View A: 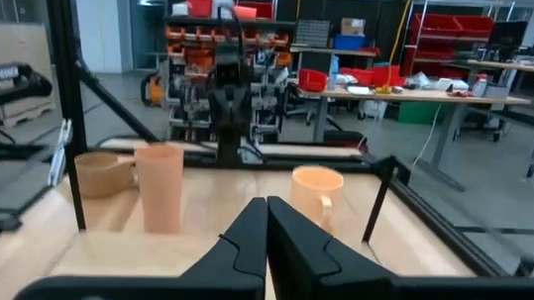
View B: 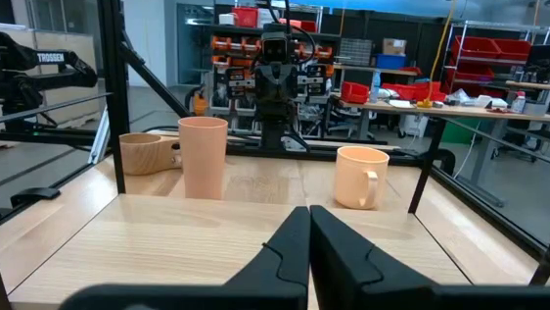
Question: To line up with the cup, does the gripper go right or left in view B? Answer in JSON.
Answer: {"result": "right"}

